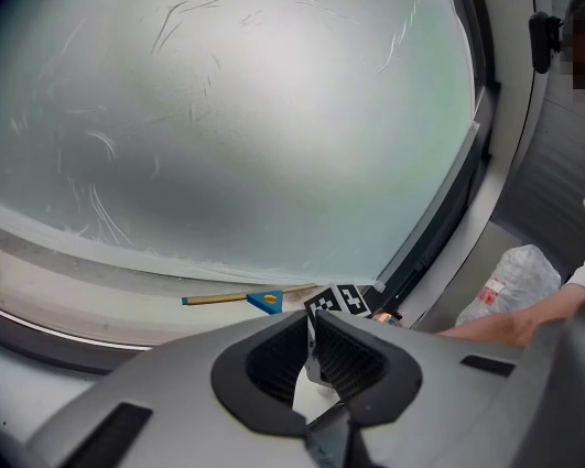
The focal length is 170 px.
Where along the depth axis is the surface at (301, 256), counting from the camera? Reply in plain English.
The distance between the lens and the surface at (301, 256) is 44.0 cm.
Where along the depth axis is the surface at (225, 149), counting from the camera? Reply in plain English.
The distance between the lens and the surface at (225, 149) is 22.6 cm.
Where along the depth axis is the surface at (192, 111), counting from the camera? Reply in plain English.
The distance between the lens and the surface at (192, 111) is 17.7 cm.
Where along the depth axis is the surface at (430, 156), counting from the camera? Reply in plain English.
The distance between the lens and the surface at (430, 156) is 50.1 cm.
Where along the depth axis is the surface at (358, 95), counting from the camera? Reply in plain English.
The distance between the lens and the surface at (358, 95) is 25.9 cm.
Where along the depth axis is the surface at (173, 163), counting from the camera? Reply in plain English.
The distance between the lens and the surface at (173, 163) is 20.2 cm.
